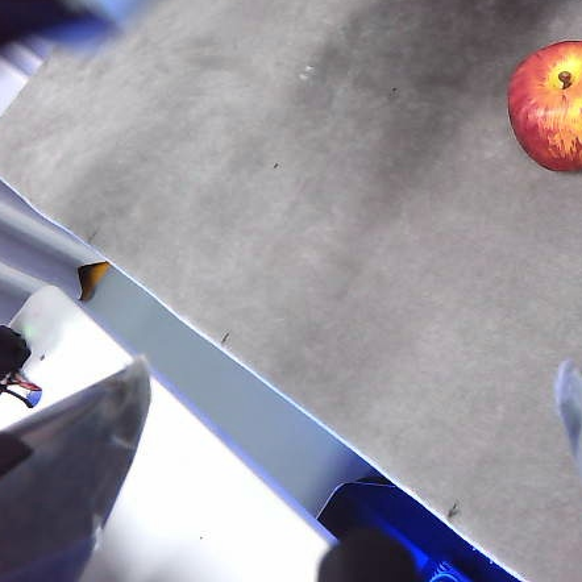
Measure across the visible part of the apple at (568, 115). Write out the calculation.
Actual size: about 7.7 cm
Opposite edges: (568, 41), (568, 170)
Apparent size = 170 - 41 = 129 px
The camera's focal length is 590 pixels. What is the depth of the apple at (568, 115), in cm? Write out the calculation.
Distance = focal length * actual size / apparent size = 590 * 7.7 / 129 = 35.2 cm
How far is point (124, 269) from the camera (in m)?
0.55
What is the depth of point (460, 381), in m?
0.37
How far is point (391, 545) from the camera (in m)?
0.15
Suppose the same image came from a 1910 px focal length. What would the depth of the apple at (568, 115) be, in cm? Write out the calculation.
Distance = focal length * actual size / apparent size = 1910 * 7.7 / 129 = 114.0 cm
